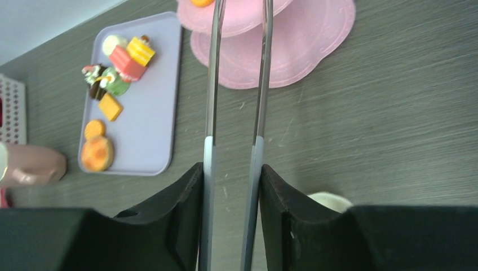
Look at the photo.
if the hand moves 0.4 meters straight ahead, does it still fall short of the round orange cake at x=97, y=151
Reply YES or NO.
NO

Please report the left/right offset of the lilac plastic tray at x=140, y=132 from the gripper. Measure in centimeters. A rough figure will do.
17 centimeters to the left to line up with the lilac plastic tray at x=140, y=132.

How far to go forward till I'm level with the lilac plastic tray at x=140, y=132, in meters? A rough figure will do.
The lilac plastic tray at x=140, y=132: 0.22 meters.

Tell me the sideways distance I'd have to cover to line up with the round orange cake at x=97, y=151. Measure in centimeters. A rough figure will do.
25 centimeters to the left to line up with the round orange cake at x=97, y=151.

